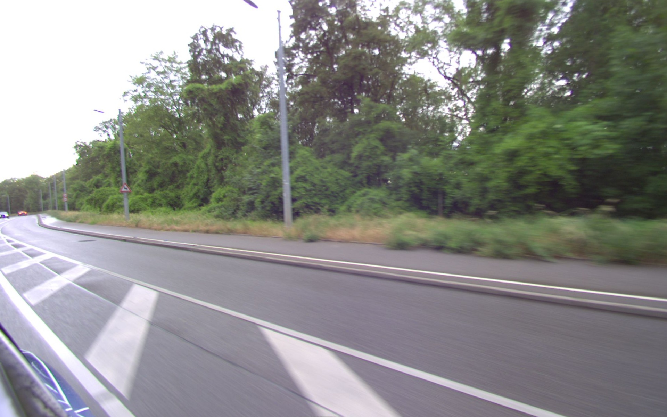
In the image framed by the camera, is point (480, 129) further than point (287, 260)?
Yes

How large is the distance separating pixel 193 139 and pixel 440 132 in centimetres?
2999

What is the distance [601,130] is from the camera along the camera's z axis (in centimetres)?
989

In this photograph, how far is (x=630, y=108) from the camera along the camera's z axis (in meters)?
9.99

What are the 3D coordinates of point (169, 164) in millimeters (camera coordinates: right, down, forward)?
(-16393, -4295, 35701)

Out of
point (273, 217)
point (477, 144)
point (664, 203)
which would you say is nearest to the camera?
point (664, 203)

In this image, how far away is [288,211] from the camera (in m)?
14.6

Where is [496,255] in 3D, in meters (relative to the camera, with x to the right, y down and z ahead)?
(3.90, 1.08, 8.04)

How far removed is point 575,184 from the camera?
34.4 ft

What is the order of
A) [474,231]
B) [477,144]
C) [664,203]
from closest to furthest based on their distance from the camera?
1. [474,231]
2. [664,203]
3. [477,144]

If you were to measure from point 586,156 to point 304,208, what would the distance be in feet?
36.1

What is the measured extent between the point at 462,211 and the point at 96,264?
13.5 metres

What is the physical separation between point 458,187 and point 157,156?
36.4 m

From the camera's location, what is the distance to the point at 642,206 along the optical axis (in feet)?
31.9

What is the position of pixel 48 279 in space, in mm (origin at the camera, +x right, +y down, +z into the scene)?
(-6364, 1595, 7891)

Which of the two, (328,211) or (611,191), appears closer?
(611,191)

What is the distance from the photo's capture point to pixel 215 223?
63.5ft

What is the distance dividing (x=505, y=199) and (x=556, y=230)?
4.01m

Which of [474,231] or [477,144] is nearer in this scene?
[474,231]

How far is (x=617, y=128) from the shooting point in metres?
9.89

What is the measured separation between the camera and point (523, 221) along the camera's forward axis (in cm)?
928

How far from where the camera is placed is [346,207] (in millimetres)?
16417

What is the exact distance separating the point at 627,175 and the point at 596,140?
61.0 inches
